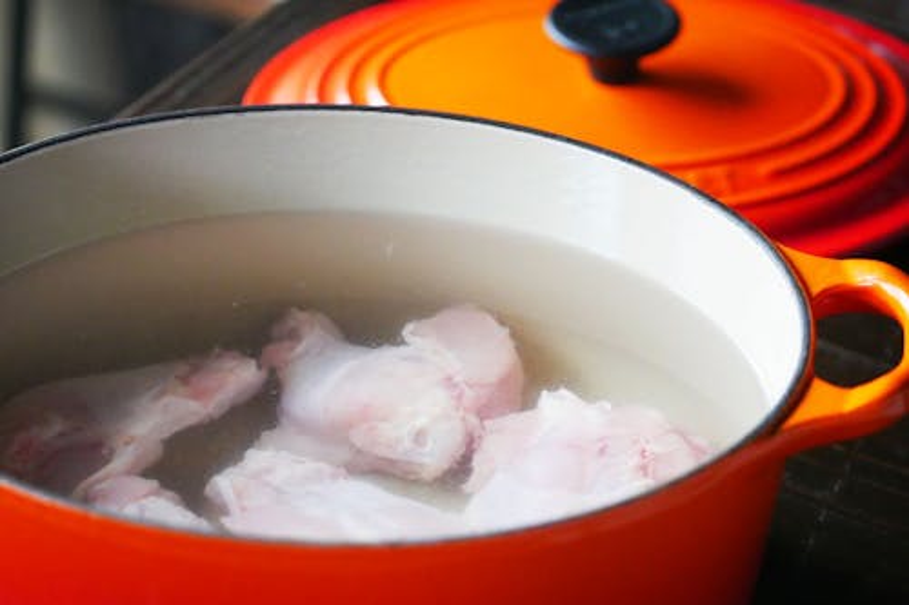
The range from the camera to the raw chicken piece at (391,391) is 692 mm.
